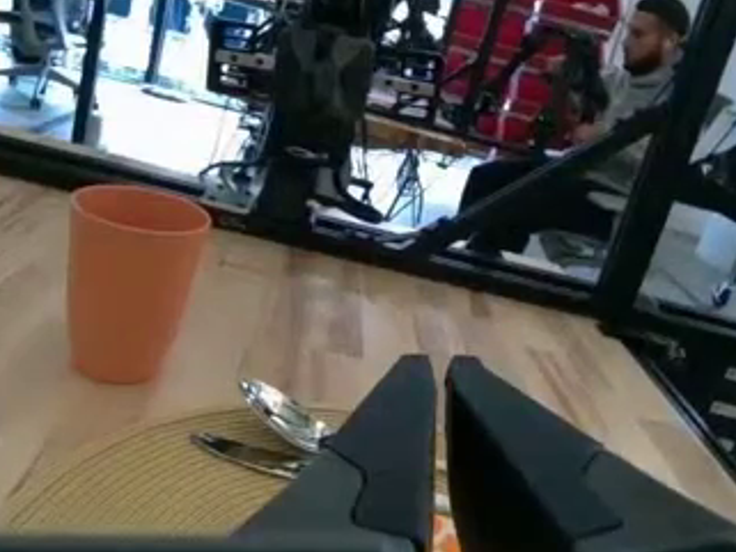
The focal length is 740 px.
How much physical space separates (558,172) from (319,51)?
328 mm

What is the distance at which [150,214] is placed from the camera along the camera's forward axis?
18.03 inches

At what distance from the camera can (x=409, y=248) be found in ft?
2.516

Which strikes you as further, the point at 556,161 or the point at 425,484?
the point at 556,161

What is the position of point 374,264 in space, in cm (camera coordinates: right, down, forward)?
(0.7, -1.2, 75.0)

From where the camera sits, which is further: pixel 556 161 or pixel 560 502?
pixel 556 161

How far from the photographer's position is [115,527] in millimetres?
332

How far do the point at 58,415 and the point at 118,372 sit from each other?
48mm

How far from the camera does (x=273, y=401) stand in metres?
0.427

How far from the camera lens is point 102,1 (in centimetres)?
309.6

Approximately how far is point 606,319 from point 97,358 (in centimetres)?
52.7

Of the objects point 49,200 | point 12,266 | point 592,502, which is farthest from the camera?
point 49,200

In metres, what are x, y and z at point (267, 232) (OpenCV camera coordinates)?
(-0.100, -0.043, 0.742)

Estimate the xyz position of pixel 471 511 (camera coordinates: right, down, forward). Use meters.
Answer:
(0.012, 0.028, 0.087)

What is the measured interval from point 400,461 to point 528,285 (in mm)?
713

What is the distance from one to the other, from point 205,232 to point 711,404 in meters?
0.697

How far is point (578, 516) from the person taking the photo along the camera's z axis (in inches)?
2.43

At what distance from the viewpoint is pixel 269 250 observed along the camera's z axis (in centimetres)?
70.9

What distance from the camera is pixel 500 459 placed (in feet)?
0.247

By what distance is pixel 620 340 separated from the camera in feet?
2.415

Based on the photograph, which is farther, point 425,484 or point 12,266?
point 12,266

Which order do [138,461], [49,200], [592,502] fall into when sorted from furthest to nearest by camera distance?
1. [49,200]
2. [138,461]
3. [592,502]

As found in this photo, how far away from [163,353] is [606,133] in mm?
502
